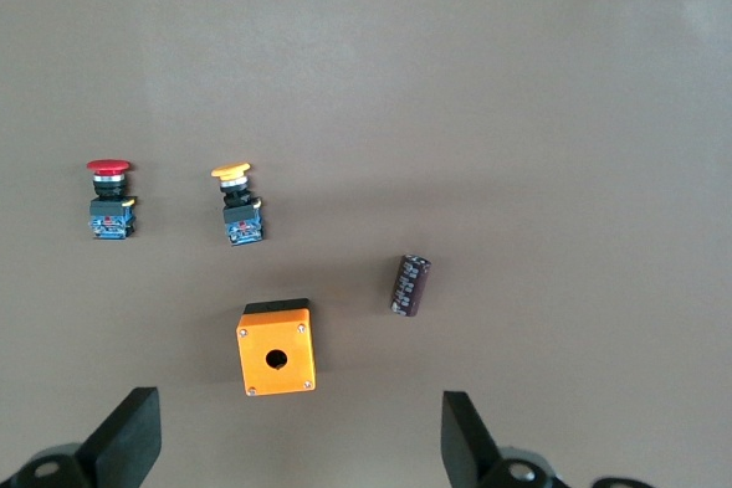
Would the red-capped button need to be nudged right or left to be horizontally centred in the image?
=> right
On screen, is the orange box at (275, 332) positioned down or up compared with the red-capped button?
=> down
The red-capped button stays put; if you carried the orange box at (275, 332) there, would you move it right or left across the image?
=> left
